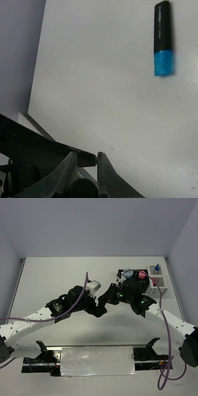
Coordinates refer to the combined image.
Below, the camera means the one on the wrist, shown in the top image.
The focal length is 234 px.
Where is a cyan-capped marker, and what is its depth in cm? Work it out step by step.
Position in the image: (163, 38)
Edge pixels: (163, 0), (163, 76)
Size in pixels = 76 - 0 = 76 px
Physical size: about 10.5 cm
Distance from the camera = focal length * physical size / size in pixels = 234 * 10.5 / 76 = 32.3 cm
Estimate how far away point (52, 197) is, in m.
0.077
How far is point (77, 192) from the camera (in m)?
0.098
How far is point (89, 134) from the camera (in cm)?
48.2
